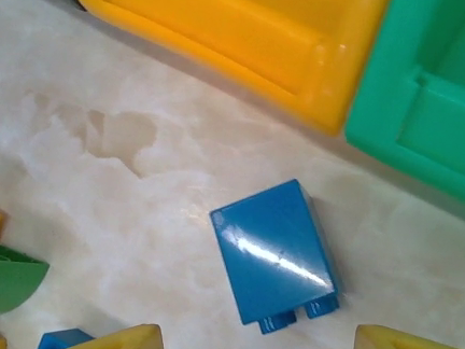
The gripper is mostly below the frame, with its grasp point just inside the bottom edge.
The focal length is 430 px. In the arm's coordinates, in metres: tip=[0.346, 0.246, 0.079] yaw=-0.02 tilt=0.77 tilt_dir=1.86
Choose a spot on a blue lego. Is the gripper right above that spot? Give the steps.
Blue lego: pixel (276, 257)
Going straight down, the gripper lands at: (309, 329)
Offset right in the image ≈ -0.004 m
Offset up in the image ≈ 0.023 m
Image right, in the arm's axes = (cos(yaw), sin(yaw)) = (cos(-0.02), sin(-0.02)) = (1.000, -0.020)
Image up, in the arm's axes = (-sin(yaw), cos(yaw)) = (0.020, 1.000)
Move = offset right × image right + offset up × image up = -0.004 × (1.000, -0.020) + 0.023 × (0.020, 1.000) = (-0.004, 0.023) m
Goal = tip + move = (0.346, 0.246) + (-0.004, 0.023) = (0.342, 0.269) m
Length of the move = √((-0.004)² + 0.023²) = 0.023 m
Lined up (within 0.02 m)? 0.023 ≥ 0.02, so no
